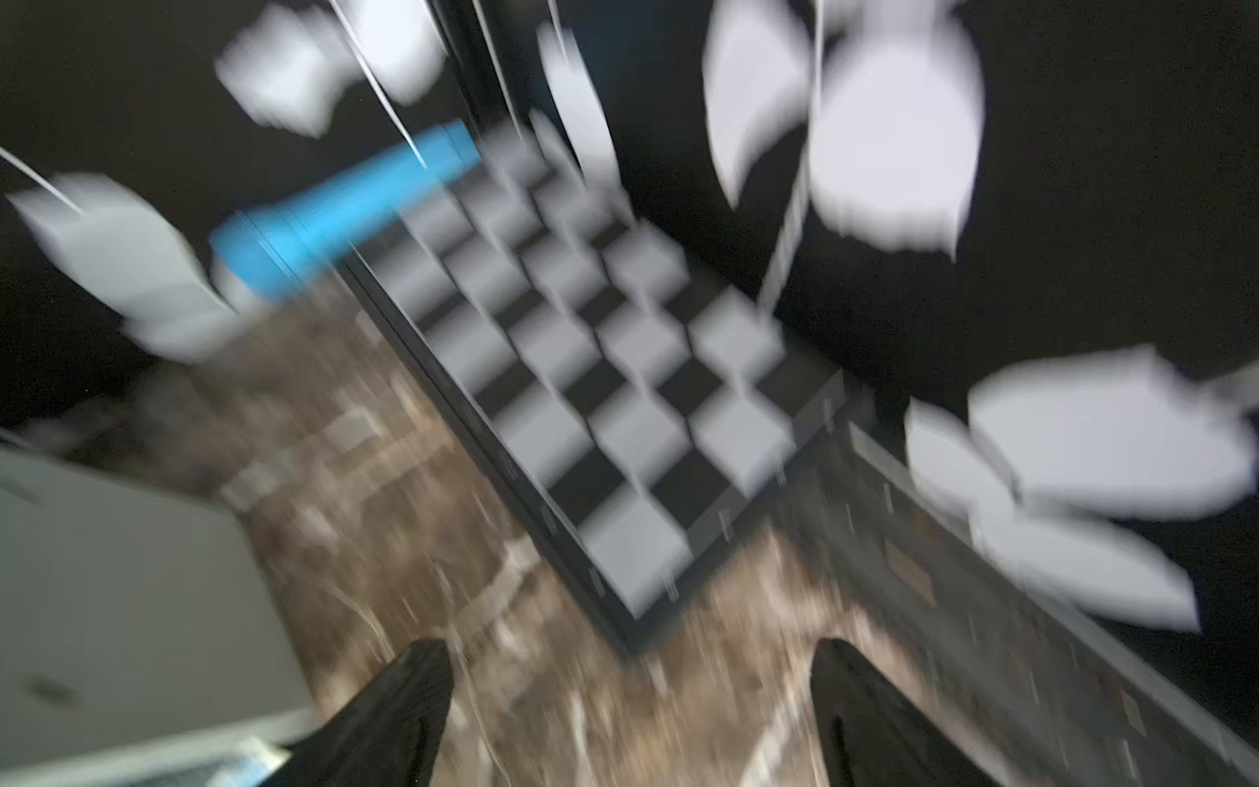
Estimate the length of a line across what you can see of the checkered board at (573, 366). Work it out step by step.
Physical size: about 17.9 cm
Endpoints: (487, 456), (684, 253)
Size in pixels = sqrt((684 - 487)^2 + (456 - 253)^2) = 283 px
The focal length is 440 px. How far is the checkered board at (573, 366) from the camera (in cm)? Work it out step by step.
Distance from the camera = focal length * physical size / size in pixels = 440 * 17.9 / 283 = 27.8 cm
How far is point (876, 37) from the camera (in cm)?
15.9
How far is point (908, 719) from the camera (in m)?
0.07
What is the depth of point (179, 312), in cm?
37.1
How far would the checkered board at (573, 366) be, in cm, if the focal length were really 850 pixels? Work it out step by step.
Distance from the camera = focal length * physical size / size in pixels = 850 * 17.9 / 283 = 53.8 cm
